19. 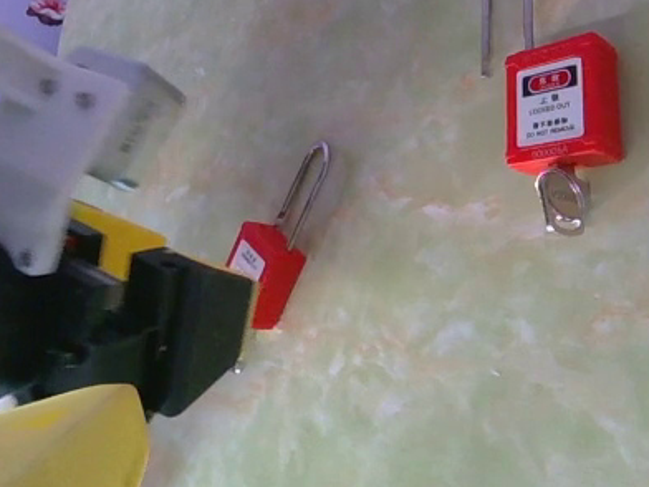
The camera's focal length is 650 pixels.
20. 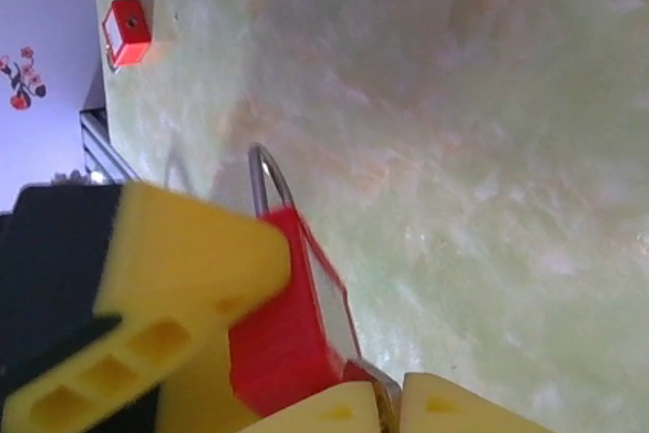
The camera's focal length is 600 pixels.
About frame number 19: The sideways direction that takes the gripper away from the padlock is left.
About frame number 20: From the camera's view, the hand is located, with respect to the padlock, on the right.
